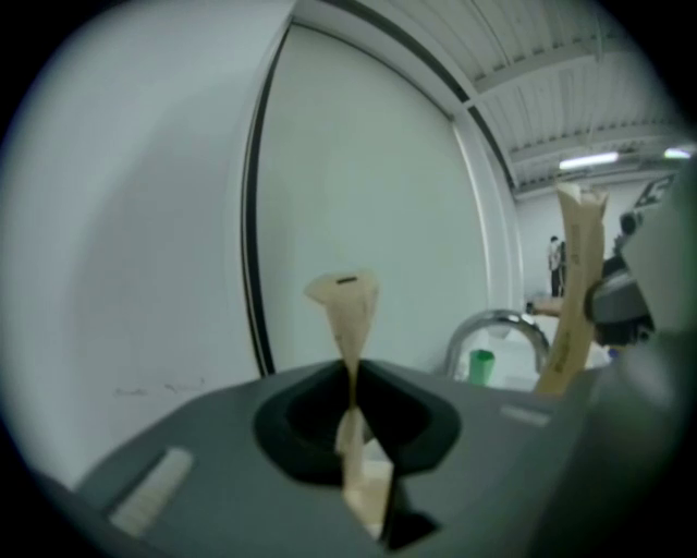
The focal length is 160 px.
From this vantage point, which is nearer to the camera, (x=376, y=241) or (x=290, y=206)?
(x=290, y=206)

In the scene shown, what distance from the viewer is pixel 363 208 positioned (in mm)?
407

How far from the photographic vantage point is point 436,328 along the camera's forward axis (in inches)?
22.21

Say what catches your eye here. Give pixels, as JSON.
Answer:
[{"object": "wrapper", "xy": [349, 312]}]

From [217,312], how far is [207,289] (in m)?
0.042

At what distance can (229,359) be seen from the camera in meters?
0.230

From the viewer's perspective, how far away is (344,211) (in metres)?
0.376

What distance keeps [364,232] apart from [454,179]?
0.899 m

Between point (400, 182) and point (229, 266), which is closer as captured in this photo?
point (229, 266)

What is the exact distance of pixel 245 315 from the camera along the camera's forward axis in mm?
248

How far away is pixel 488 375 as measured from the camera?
0.291 m

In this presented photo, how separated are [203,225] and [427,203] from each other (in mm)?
708

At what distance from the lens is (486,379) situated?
29.2cm

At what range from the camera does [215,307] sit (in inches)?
8.92

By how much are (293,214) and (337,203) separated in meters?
0.111

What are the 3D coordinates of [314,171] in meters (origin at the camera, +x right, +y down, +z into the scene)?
(-0.083, -0.251, 0.337)

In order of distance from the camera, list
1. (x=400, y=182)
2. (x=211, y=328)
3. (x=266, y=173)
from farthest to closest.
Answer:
(x=400, y=182)
(x=266, y=173)
(x=211, y=328)

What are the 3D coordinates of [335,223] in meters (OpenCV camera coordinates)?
(-0.031, -0.126, 0.361)
